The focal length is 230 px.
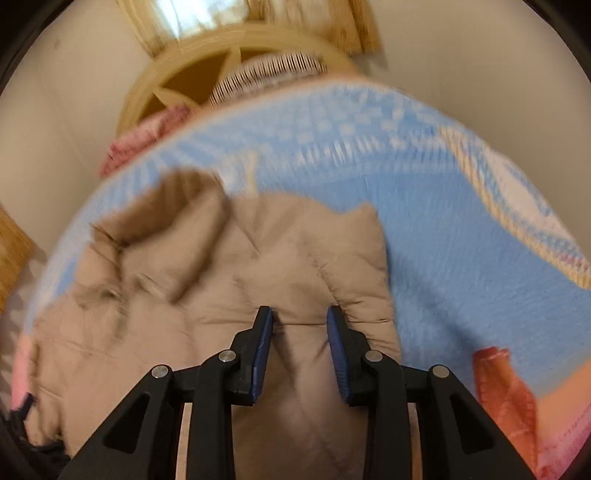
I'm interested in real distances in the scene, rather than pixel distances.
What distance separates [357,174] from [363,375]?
222 mm

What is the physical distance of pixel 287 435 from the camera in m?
0.08

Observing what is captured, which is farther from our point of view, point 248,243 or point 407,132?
point 407,132

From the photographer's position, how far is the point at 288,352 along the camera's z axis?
4.30 inches

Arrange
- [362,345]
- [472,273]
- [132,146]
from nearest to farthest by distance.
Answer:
[362,345] < [472,273] < [132,146]

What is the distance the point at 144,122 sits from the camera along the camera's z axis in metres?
0.91

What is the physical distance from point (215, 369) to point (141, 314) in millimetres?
165

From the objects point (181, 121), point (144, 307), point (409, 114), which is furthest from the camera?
point (181, 121)

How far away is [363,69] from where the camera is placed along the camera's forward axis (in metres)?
1.07

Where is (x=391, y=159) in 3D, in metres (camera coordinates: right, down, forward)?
(0.116, -0.118, 0.247)

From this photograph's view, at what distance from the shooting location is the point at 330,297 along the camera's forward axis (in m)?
0.12

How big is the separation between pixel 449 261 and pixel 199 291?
19.4 centimetres

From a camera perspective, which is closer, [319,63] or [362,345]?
[362,345]

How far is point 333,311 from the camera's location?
0.353ft

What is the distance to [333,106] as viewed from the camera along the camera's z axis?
0.44 m

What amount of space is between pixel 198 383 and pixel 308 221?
129 millimetres

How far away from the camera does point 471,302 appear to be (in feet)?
0.40

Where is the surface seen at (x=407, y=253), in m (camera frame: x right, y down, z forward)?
(0.086, -0.001, 0.164)

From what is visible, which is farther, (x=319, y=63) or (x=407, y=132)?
(x=319, y=63)

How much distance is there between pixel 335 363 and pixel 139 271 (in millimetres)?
211

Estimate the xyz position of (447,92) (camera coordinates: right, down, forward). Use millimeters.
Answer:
(1040, -1132, 1014)

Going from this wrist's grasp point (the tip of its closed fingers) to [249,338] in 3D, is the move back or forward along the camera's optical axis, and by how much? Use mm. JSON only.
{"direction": "back", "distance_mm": 40}

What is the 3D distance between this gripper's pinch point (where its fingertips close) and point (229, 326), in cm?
4.5

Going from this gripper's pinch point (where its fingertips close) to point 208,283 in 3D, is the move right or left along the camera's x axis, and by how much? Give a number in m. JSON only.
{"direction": "left", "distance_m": 0.069}

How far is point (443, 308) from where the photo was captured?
12.8 cm

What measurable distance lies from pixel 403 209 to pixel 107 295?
33.6cm

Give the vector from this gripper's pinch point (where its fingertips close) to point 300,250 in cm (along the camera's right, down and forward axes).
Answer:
(0.1, -3.9, 1.5)
